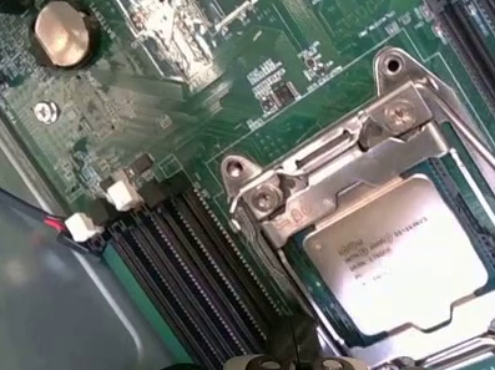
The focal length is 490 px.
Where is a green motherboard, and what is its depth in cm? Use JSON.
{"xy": [165, 21], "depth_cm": 15.1}
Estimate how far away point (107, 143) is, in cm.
16.8
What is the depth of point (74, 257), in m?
0.173
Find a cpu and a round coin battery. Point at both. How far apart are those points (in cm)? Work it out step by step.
Cpu: pixel (397, 253), depth ≈ 14.3 cm
Round coin battery: pixel (62, 31), depth ≈ 15.6 cm
Offset in the image plane ≈ 12.4 cm
Depth offset = 15.6 - 14.3 = 1.3 cm
Total distance = √(offset in the image plane² + depth offset²) = √(12.4² + 1.3²) = 12.5 cm
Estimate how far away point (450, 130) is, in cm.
13.5
